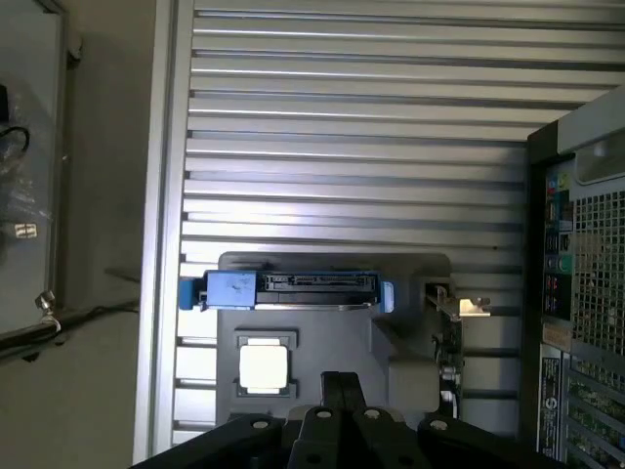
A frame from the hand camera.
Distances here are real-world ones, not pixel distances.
(1) The spot at pixel (144, 25) to the spot at pixel (50, 218), how far?
Solution: 26.7in.
(2) What's the depth of the grey plastic parts holder seen at (410, 269) in this frame? Answer 'absent' if you can't see it.
Solution: 14.1in.
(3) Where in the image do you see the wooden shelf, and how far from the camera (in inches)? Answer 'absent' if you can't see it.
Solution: absent
(4) What depth does the camera see the spot at pixel (141, 169) at?
Solution: 47.3in.
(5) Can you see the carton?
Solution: Nope.
